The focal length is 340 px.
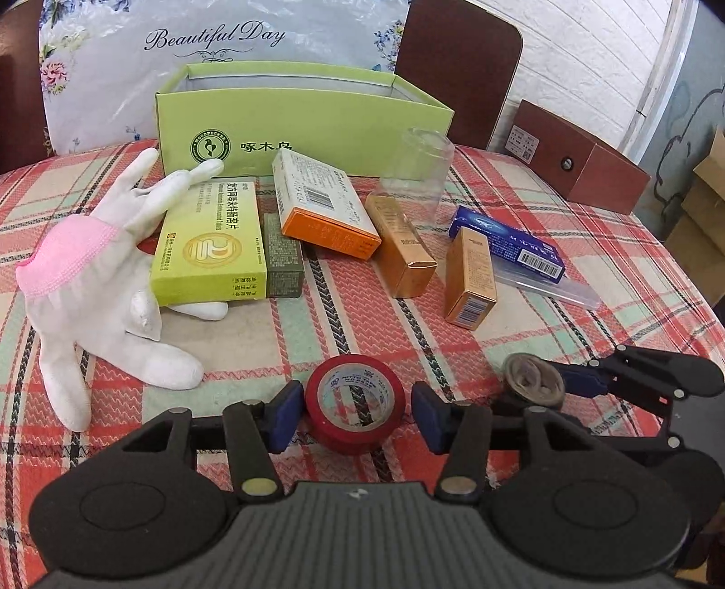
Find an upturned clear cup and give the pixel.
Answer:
[418, 175]

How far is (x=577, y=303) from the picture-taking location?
0.27 m

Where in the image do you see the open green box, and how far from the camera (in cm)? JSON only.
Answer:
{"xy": [294, 118], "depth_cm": 25.9}

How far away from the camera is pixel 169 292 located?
165mm

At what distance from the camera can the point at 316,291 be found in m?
0.21

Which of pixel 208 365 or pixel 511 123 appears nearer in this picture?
pixel 208 365

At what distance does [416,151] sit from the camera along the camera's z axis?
24.1 centimetres

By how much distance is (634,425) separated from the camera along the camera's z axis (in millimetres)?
190

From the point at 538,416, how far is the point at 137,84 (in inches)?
19.37

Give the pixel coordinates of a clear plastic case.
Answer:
[548, 283]

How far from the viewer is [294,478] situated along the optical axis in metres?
0.14

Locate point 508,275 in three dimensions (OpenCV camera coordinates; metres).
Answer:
(0.129, -0.027, 0.270)

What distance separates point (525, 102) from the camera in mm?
463

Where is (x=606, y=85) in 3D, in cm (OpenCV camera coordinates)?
(55.7, -49.8, 47.4)

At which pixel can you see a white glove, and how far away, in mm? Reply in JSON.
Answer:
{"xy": [97, 290], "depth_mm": 157}

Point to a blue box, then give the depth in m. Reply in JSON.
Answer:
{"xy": [510, 242], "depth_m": 0.263}

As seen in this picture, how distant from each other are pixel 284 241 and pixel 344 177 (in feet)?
0.37

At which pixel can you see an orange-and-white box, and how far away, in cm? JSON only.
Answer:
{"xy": [323, 206], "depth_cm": 21.8}

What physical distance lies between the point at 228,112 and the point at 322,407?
24.5 cm

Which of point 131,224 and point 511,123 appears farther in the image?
point 511,123

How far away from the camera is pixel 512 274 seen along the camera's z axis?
0.891 ft

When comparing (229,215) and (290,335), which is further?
(229,215)

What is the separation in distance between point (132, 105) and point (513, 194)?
1.702 ft
